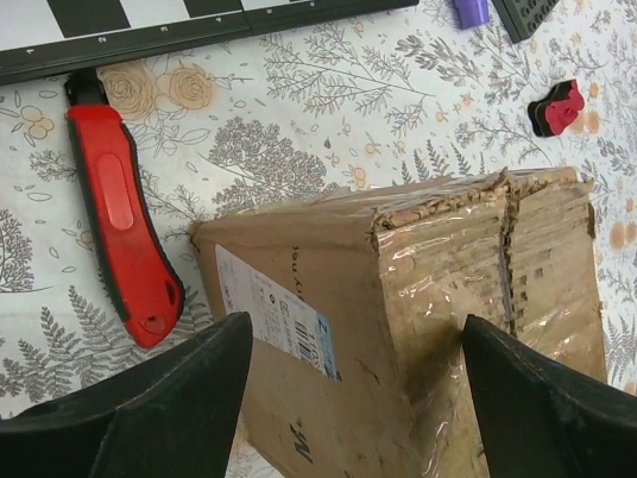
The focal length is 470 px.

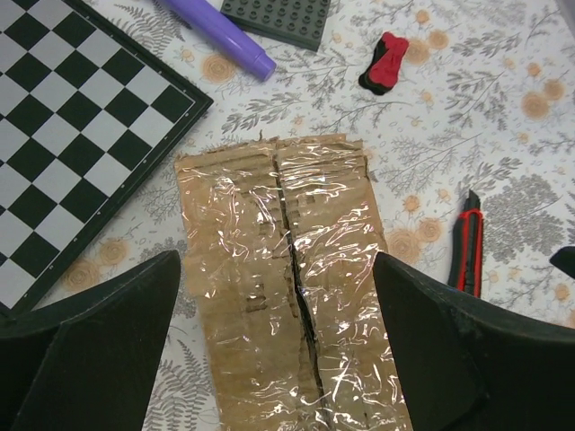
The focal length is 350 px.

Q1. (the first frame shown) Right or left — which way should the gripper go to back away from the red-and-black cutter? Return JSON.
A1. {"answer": "right"}

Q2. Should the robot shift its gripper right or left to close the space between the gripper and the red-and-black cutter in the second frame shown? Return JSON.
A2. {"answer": "right"}

